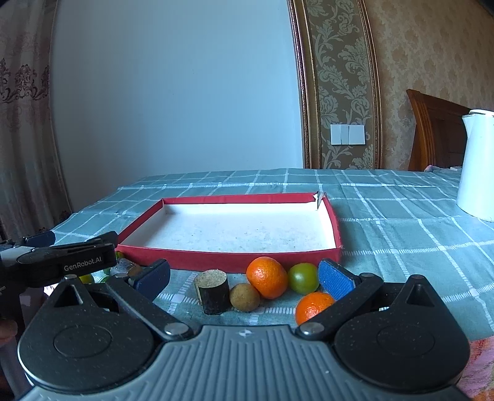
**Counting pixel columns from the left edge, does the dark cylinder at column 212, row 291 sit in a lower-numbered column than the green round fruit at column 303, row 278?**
yes

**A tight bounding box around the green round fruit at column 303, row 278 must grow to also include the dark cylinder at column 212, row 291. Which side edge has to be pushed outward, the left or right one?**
left

